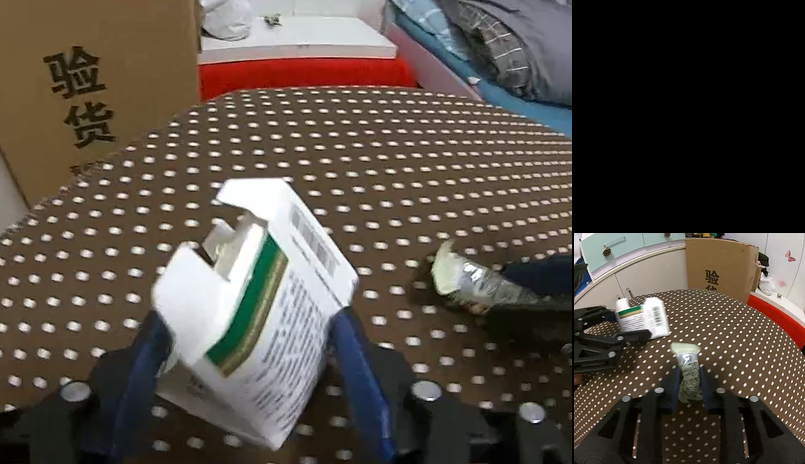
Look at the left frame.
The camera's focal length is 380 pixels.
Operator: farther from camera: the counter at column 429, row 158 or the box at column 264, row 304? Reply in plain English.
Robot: Of the counter at column 429, row 158 and the box at column 264, row 304, the one with the larger depth is the counter.
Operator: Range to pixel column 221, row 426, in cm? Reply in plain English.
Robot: The distance between the lens and pixel column 221, row 426 is 10.5 centimeters.
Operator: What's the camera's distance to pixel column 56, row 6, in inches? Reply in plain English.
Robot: The camera is separated from pixel column 56, row 6 by 17.7 inches.
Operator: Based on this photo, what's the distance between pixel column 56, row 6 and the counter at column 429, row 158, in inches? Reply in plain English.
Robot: The estimated distance from the counter at column 429, row 158 to pixel column 56, row 6 is 24.0 inches.
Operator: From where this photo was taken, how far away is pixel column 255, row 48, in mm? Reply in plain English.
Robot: The depth of pixel column 255, row 48 is 1015 millimeters.
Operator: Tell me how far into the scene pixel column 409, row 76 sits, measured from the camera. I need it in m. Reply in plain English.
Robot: The distance between the lens and pixel column 409, row 76 is 1.156 meters.
